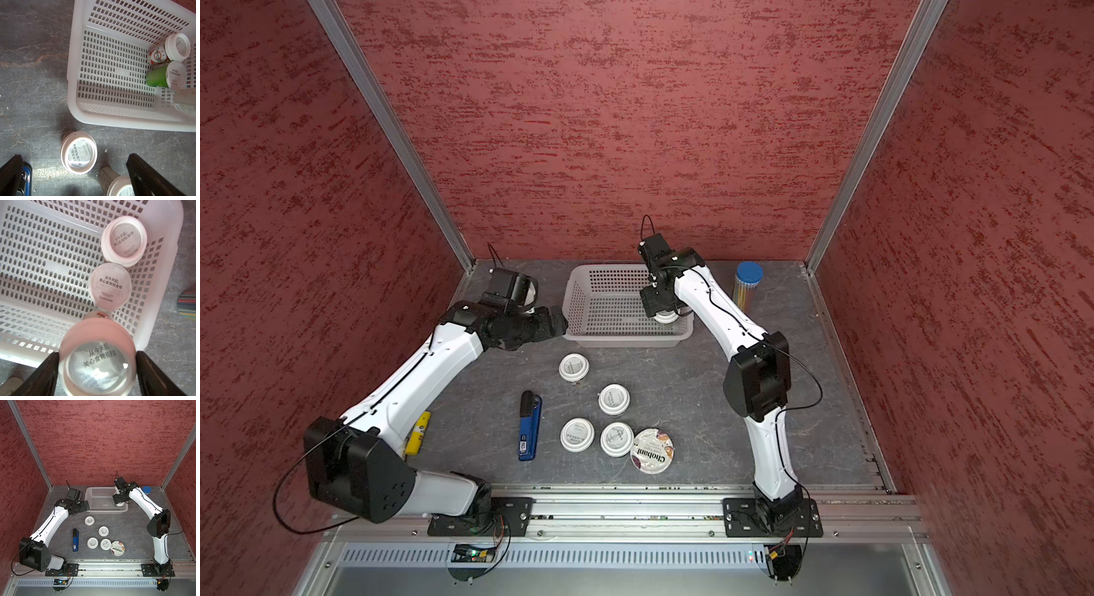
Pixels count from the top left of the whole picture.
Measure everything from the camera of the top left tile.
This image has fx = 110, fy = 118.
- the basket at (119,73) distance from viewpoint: 33.6 centimeters
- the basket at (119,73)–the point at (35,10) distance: 26.5 centimeters
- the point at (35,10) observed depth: 23.8 centimeters
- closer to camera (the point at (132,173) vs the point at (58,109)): the point at (132,173)
